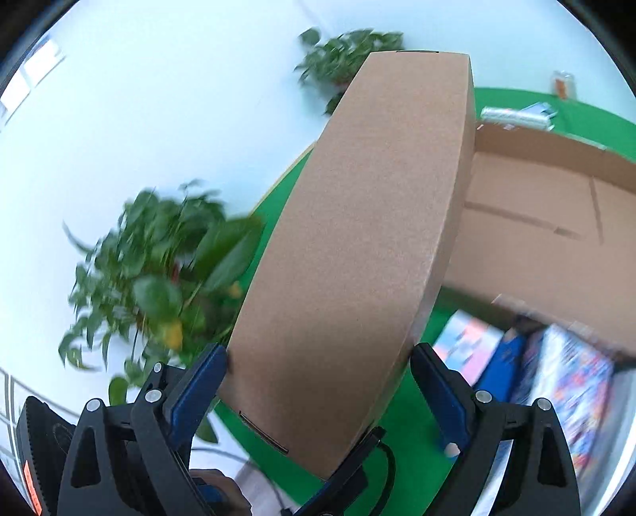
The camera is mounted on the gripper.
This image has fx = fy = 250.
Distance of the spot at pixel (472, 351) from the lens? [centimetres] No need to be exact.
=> 21 centimetres
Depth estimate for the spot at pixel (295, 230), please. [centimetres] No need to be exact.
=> 12 centimetres
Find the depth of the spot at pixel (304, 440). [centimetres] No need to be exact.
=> 10 centimetres
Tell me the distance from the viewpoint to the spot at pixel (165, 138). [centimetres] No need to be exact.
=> 53 centimetres
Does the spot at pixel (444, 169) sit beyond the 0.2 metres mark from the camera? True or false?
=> False
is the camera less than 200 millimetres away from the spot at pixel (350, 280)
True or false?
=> True
